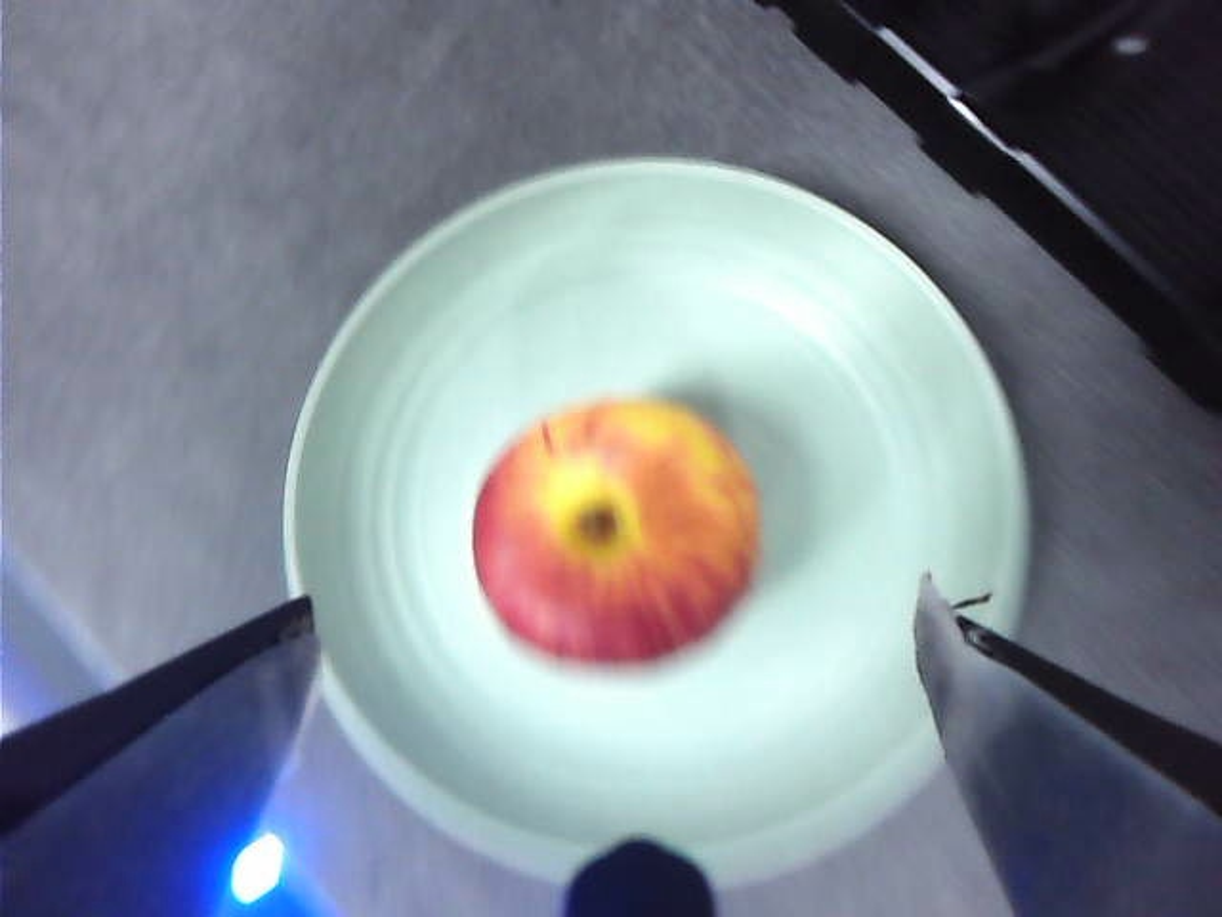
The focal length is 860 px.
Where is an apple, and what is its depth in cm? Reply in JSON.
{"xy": [617, 516], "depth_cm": 19.0}
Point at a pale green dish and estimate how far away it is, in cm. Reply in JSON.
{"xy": [707, 285], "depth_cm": 24.8}
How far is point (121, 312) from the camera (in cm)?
27.8
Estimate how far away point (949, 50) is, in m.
0.230
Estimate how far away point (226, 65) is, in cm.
27.7
